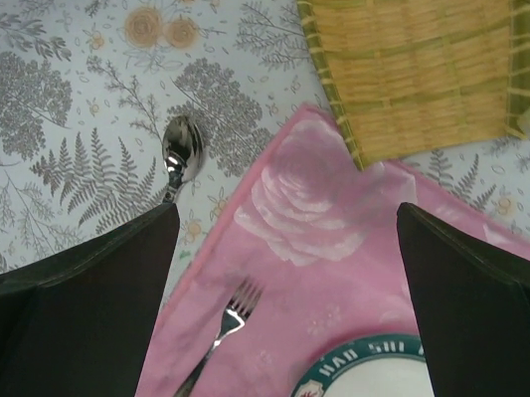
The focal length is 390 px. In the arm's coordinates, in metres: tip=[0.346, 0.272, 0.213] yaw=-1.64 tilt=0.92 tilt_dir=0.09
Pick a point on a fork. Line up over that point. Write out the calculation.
Fork: at (244, 301)
Spot straight below the gripper: (335, 191)
Gap right in the image: about -0.082 m
Gap up in the image: about -0.100 m
Image right, in the arm's axes = (cos(yaw), sin(yaw)) = (cos(-1.64), sin(-1.64)) = (-0.069, -0.998)
Image up, in the arm's axes = (-sin(yaw), cos(yaw)) = (0.998, -0.069)
Move = gap right * image right + gap up * image up = -0.082 * (-0.069, -0.998) + (-0.100) * (0.998, -0.069) = (-0.094, 0.089) m
Goal = tip + move = (0.346, 0.272) + (-0.094, 0.089) = (0.252, 0.361) m
Distance to move = sqrt((-0.094)^2 + 0.089^2) = 0.129 m
Lined up to begin with (within 0.02 m)? 0.129 >= 0.02, so no
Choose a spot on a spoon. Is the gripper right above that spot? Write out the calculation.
Spoon: at (182, 148)
Spot straight below the gripper: (335, 191)
Gap right in the image: about -0.127 m
Gap up in the image: about 0.036 m
Image right, in the arm's axes = (cos(yaw), sin(yaw)) = (cos(-1.64), sin(-1.64)) = (-0.069, -0.998)
Image up, in the arm's axes = (-sin(yaw), cos(yaw)) = (0.998, -0.069)
Move = gap right * image right + gap up * image up = -0.127 * (-0.069, -0.998) + 0.036 * (0.998, -0.069) = (0.045, 0.124) m
Goal = tip + move = (0.346, 0.272) + (0.045, 0.124) = (0.391, 0.396) m
Distance to move = sqrt(0.045^2 + 0.124^2) = 0.132 m
Lined up (within 0.02 m)? 0.132 >= 0.02, so no
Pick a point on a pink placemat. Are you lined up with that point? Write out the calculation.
Pink placemat: at (305, 227)
Spot straight below the gripper: (335, 191)
Gap right in the image: about -0.026 m
Gap up in the image: about -0.032 m
Image right, in the arm's axes = (cos(yaw), sin(yaw)) = (cos(-1.64), sin(-1.64)) = (-0.069, -0.998)
Image up, in the arm's axes = (-sin(yaw), cos(yaw)) = (0.998, -0.069)
Move = gap right * image right + gap up * image up = -0.026 * (-0.069, -0.998) + (-0.032) * (0.998, -0.069) = (-0.030, 0.028) m
Goal = tip + move = (0.346, 0.272) + (-0.030, 0.028) = (0.316, 0.300) m
Distance to move = sqrt((-0.030)^2 + 0.028^2) = 0.041 m
Lined up (within 0.02 m)? 0.041 >= 0.02, so no
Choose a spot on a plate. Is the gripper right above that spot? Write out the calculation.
Plate: at (383, 364)
Spot straight below the gripper: (335, 191)
Gap right in the image: about 0.039 m
Gap up in the image: about -0.144 m
Image right, in the arm's axes = (cos(yaw), sin(yaw)) = (cos(-1.64), sin(-1.64)) = (-0.069, -0.998)
Image up, in the arm's axes = (-sin(yaw), cos(yaw)) = (0.998, -0.069)
Move = gap right * image right + gap up * image up = 0.039 * (-0.069, -0.998) + (-0.144) * (0.998, -0.069) = (-0.146, -0.029) m
Goal = tip + move = (0.346, 0.272) + (-0.146, -0.029) = (0.200, 0.243) m
Distance to move = sqrt((-0.146)^2 + (-0.029)^2) = 0.149 m
Lined up (within 0.02 m)? 0.149 >= 0.02, so no
